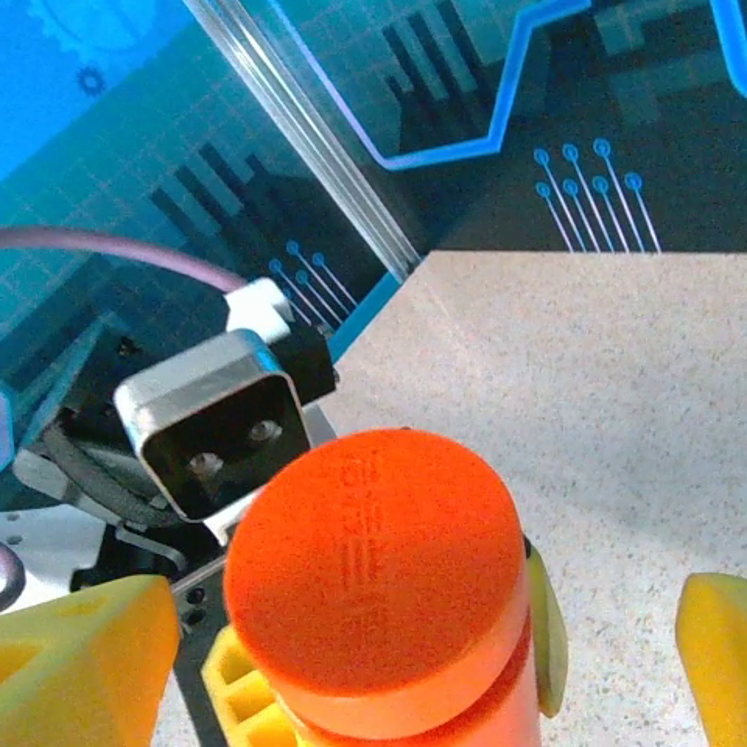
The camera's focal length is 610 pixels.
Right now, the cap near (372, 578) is 0.9 centimeters from the gripper tips.
